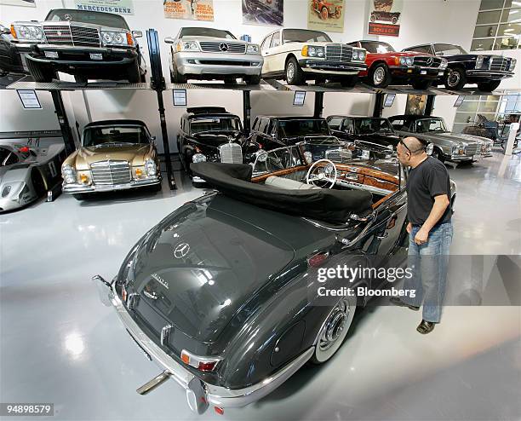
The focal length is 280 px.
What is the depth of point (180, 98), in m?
6.391
